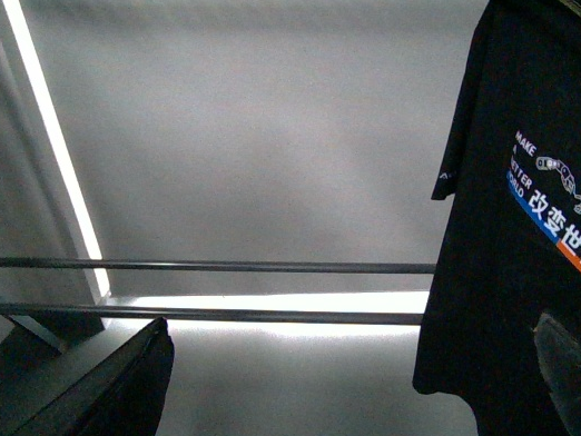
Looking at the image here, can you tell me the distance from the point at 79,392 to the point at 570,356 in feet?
0.301

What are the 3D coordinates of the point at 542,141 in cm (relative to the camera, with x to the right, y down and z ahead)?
(31.1, -9.4, 53.4)

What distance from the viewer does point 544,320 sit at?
93 mm

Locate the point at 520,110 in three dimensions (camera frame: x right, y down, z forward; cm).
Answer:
(29.9, -14.0, 56.5)

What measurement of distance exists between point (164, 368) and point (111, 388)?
0.77 inches

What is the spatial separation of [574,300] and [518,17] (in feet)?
1.160

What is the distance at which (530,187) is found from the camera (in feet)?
1.847

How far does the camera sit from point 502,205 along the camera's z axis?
24.63 inches

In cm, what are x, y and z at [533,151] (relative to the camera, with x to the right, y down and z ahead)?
(30.9, -8.4, 55.1)

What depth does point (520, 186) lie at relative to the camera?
58.0 centimetres

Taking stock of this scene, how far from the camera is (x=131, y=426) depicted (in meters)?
0.083

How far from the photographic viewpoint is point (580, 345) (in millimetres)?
82

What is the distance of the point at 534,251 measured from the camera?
569mm

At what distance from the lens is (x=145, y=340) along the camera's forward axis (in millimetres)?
90

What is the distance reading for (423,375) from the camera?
2.646ft
